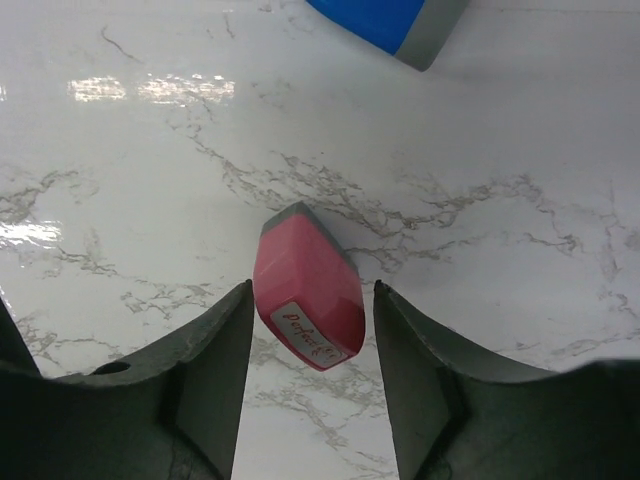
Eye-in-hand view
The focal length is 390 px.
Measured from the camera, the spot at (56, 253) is 0.16 meters away.
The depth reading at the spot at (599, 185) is 0.15 meters.
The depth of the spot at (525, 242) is 0.16 meters.
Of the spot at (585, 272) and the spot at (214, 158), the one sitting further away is the spot at (585, 272).
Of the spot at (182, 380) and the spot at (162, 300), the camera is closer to the spot at (182, 380).
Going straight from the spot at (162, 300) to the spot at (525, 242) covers 0.16 meters.
